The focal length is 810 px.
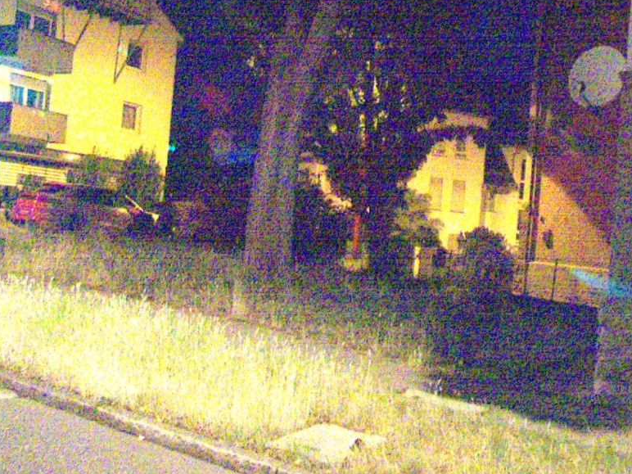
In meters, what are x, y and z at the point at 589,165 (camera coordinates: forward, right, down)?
(20.51, 6.99, -1.75)

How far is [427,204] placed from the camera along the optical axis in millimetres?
37558

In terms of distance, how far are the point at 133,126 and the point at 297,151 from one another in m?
26.4

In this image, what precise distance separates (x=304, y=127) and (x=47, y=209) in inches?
460

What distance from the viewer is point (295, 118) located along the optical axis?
1199 cm

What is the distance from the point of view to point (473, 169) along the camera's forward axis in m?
42.3

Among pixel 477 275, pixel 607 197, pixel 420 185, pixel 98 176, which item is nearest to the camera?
pixel 477 275

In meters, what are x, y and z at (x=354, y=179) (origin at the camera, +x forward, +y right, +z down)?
(21.98, 1.05, -1.50)

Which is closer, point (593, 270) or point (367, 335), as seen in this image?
point (367, 335)

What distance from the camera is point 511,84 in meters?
49.4

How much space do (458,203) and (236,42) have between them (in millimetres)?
22059

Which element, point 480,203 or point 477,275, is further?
point 480,203

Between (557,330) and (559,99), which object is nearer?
(557,330)

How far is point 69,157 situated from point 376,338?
89.2ft

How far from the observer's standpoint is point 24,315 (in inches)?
287

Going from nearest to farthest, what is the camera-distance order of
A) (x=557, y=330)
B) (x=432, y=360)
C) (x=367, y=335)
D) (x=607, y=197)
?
(x=432, y=360) → (x=367, y=335) → (x=557, y=330) → (x=607, y=197)

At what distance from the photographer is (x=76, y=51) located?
3324cm

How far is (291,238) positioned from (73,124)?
78.1 ft

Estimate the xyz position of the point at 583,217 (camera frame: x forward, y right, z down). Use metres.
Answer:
(20.57, 6.85, -0.49)

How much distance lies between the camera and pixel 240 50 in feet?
74.6

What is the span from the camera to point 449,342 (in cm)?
957

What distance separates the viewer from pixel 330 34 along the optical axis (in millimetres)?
11470

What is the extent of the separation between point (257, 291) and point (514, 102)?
39987 millimetres
